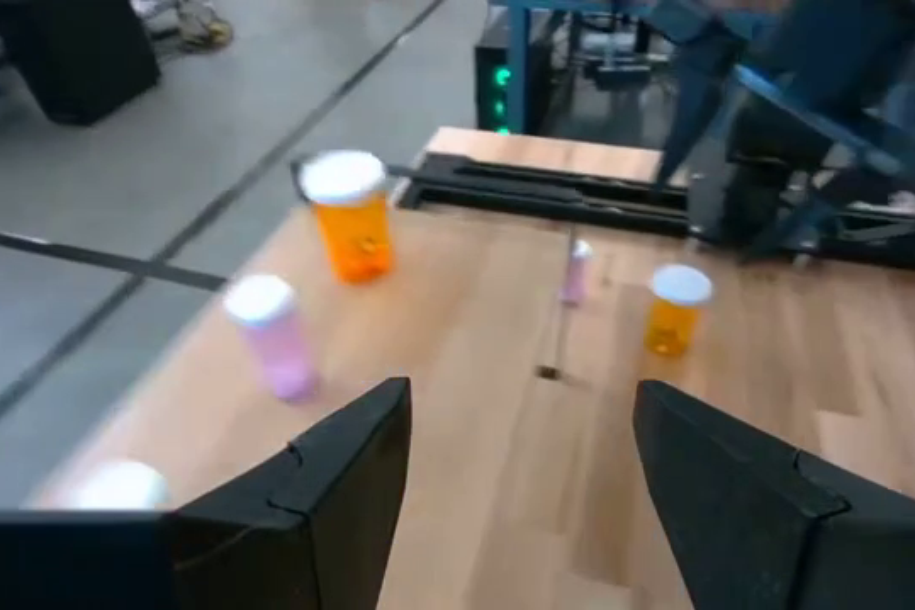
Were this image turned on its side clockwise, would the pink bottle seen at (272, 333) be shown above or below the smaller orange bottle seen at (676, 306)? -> above
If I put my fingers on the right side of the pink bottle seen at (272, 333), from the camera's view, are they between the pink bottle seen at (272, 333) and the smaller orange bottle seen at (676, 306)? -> yes
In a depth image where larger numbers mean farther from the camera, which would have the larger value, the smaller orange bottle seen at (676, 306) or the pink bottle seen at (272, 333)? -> the smaller orange bottle
